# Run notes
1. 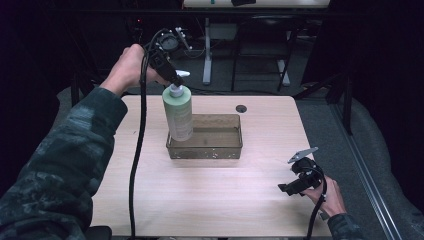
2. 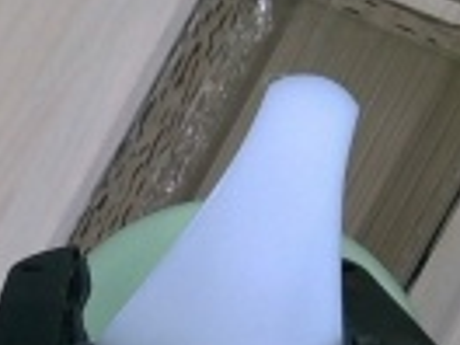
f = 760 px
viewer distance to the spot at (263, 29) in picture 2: 45.8 centimeters
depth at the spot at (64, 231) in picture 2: 44.7 centimeters
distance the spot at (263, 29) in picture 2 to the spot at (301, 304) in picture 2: 37.8 centimeters
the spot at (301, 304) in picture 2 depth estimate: 9.2 centimeters
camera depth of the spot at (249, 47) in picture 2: 45.6 centimeters
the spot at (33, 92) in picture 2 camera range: 46.8 centimeters
